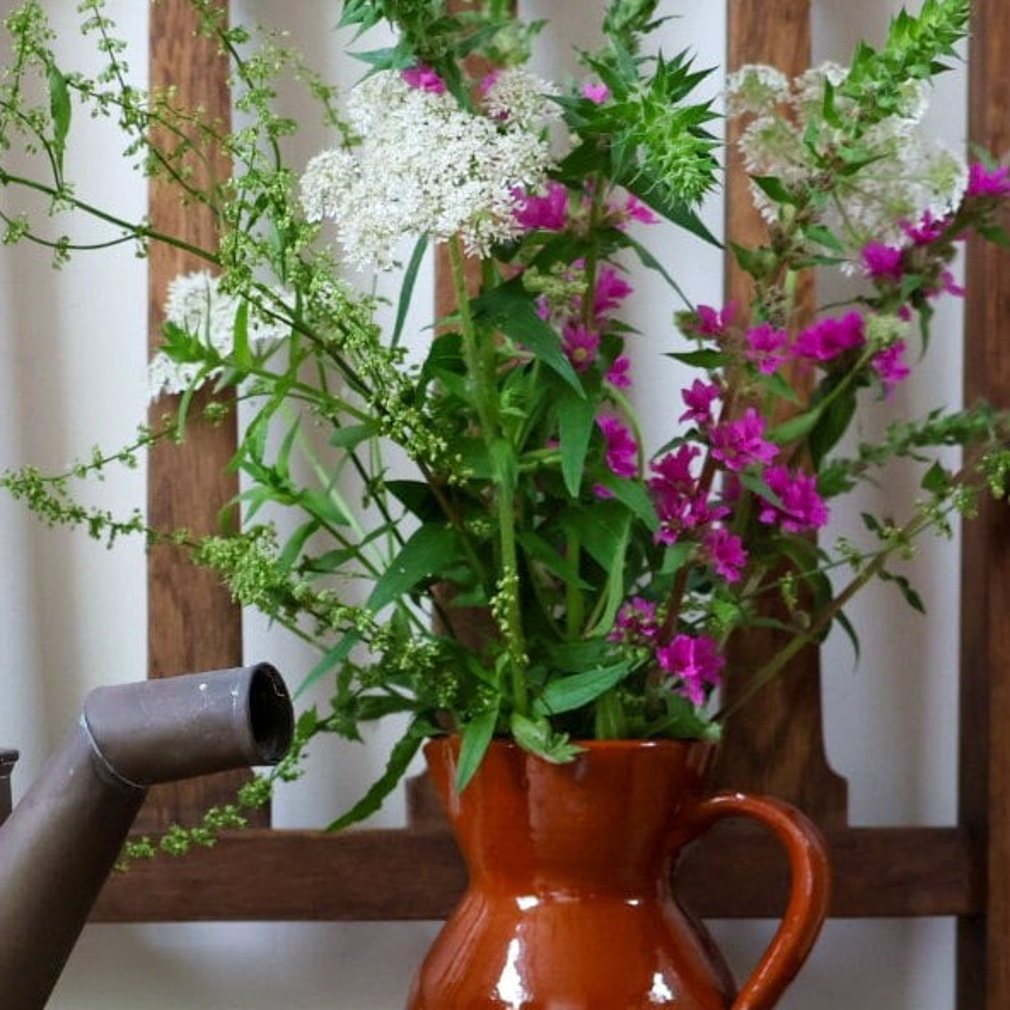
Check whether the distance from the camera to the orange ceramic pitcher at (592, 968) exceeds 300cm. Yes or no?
no
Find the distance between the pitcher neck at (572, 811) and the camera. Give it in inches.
about 47.4in
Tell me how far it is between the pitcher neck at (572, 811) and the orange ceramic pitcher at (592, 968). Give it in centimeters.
about 6.6cm
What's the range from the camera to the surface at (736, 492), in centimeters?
about 125.2cm
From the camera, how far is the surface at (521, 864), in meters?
about 1.223m
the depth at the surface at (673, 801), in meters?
about 1.219m
